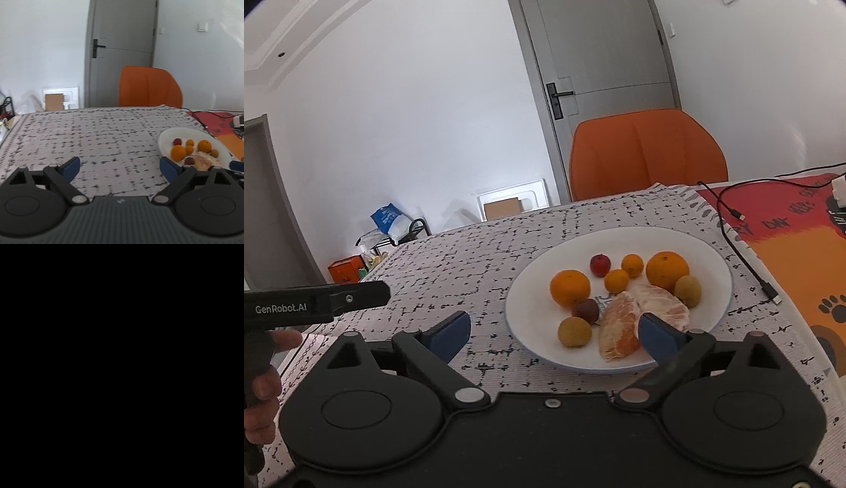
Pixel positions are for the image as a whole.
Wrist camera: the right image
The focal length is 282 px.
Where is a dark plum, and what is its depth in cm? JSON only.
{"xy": [585, 310], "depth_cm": 24.1}
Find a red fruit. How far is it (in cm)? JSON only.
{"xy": [600, 264], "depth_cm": 30.4}
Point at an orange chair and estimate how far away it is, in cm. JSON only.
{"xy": [647, 158], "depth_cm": 78.0}
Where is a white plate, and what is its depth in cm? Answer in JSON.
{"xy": [530, 289], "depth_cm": 28.1}
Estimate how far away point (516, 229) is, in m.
0.51
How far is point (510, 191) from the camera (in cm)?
179.5
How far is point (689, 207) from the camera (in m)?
0.42
